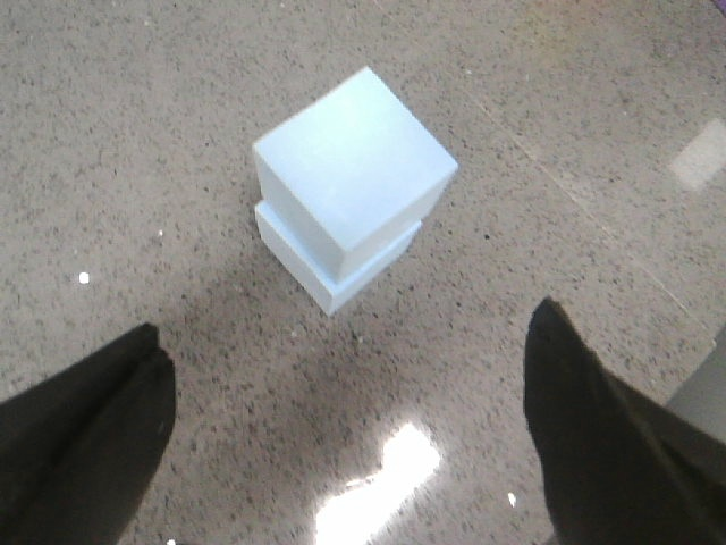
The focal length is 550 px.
I'd like the distance from the camera to the surface at 424,101. [inches] Roughly is fine.
Answer:
approx. 14 inches
Please report the distance between the lens and the surface at 178,250. [inches] Roughly is fine.
Answer:
approx. 13 inches
I wonder if the surface at 208,392 is further away from the camera than the surface at 296,177.
Answer:
yes
How far is the surface at 153,336 from where the picture was taken (inches)? Roughly is fine.
Answer:
approx. 4 inches
